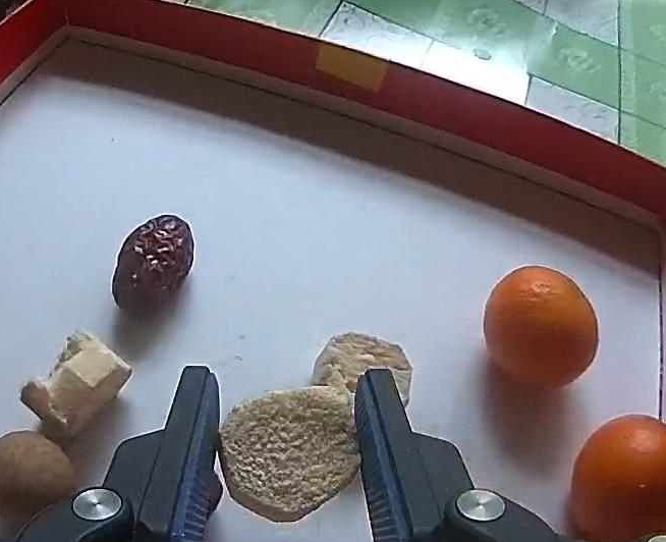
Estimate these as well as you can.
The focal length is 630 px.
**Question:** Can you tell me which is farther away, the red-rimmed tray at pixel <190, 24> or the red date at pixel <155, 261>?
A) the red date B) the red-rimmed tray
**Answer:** B

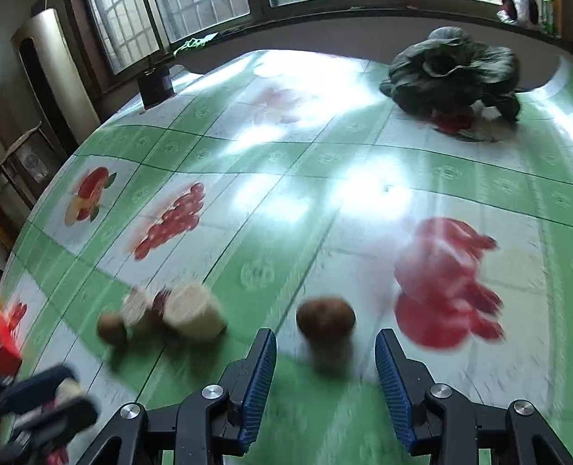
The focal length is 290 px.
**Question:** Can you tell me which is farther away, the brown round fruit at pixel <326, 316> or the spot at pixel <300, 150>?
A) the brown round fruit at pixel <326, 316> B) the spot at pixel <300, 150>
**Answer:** B

